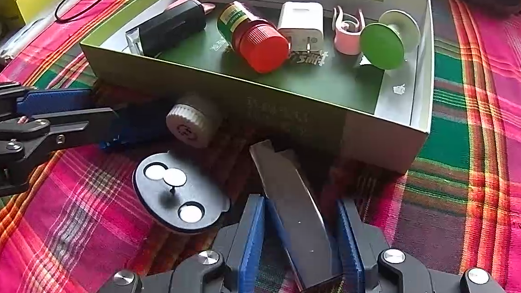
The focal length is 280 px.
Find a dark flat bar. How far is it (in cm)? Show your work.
Location: (298, 215)
Edge pixels: (273, 222), (316, 204)
Size in pixels = √((316 − 273)² + (222 − 204)²) = 47 px
True size ≈ 2.0 cm
Depth = focal length × true size / size in pixels = 280 × 2.0 / 47 = 11.9 cm
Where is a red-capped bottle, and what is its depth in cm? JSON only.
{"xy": [252, 35], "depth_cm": 16.6}
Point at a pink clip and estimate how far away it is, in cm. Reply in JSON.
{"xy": [347, 32], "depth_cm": 18.5}
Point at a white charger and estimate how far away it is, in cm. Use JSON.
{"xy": [301, 23], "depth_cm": 18.7}
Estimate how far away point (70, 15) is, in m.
0.298
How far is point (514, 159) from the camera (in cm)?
14.1
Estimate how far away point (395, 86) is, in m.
0.177
